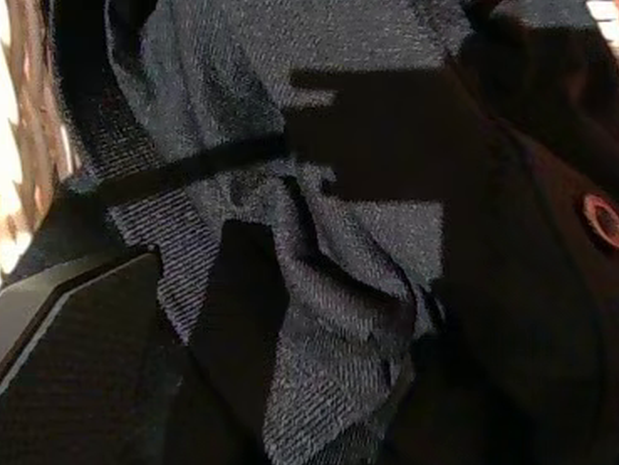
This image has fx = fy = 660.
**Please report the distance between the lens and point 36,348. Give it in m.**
0.08 m.

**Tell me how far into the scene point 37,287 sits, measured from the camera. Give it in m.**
0.09 m.

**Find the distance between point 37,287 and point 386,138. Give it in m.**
0.06 m.

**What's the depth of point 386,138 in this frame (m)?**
0.11 m.

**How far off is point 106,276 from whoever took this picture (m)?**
0.09 m.

